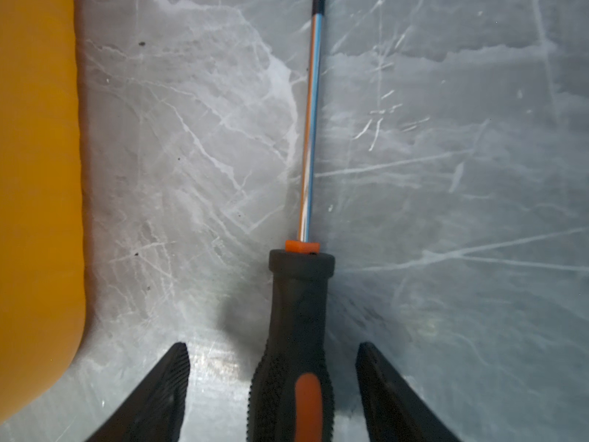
Operator: How far ahead of the fingertips, in the direction they point, is the yellow bin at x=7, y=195?
Robot: about 2.0 centimetres
Operator: how to center the jaws on the screwdriver? left or right, up or down, how much
Robot: right 0.5 centimetres, down 0.2 centimetres
Operator: How far left/right must the TCP travel to sit in line with the yellow bin?
Robot: left 9.5 centimetres
